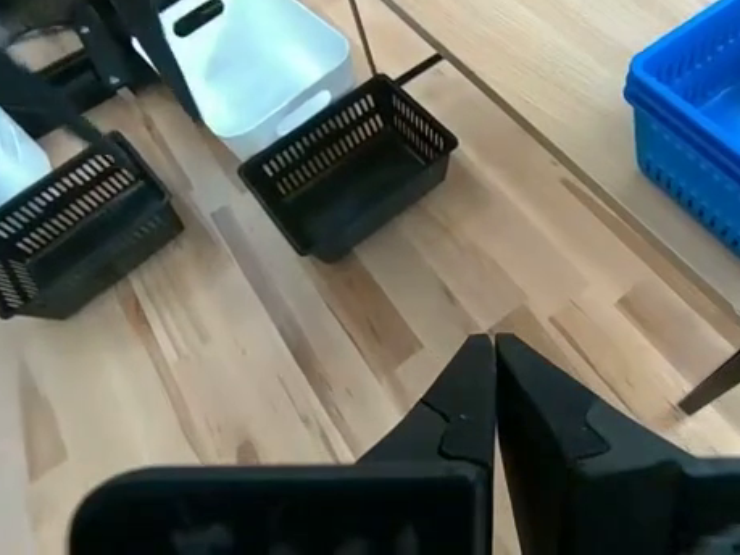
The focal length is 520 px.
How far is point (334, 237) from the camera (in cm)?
42.1
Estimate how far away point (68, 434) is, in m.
0.409
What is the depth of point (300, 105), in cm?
44.0
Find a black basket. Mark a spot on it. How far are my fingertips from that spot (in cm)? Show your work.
Where the fingertips would meet: pixel (496, 355), depth ≈ 10.9 cm
Black basket: pixel (62, 241), depth ≈ 49.3 cm
Ahead = object depth - fingertip depth = 49.3 - 10.9 = 38.4 cm
Right of the fingertips ≈ -37.7 cm
Down from the fingertips ≈ -4.3 cm
Straight-line distance = √(ahead² + right² + down²) = √(38.4² + (-37.7)² + (-4.3)²) = 54.0 cm
